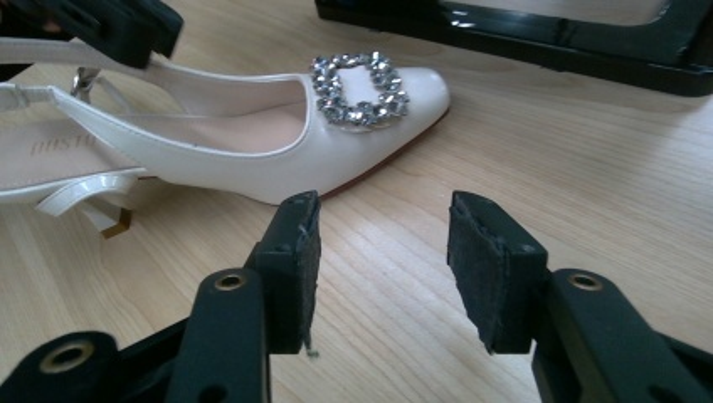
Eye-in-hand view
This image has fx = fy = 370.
the jewelled buckle @ <365, 115> width, estimated ... 3.8 cm
the shoe @ <271, 138> vs the jewelled buckle @ <365, 115> nearer ... the jewelled buckle
